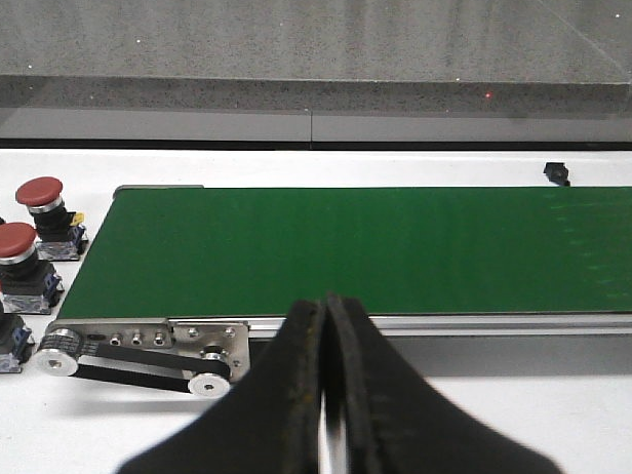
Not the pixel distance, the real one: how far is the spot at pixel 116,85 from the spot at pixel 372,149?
31.6 centimeters
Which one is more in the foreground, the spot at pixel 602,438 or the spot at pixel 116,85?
the spot at pixel 602,438
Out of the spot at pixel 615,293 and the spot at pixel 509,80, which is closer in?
the spot at pixel 615,293
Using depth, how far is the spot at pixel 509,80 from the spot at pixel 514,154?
9.8 centimeters
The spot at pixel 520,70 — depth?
60.2 centimeters
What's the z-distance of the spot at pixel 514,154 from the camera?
63.4 centimeters
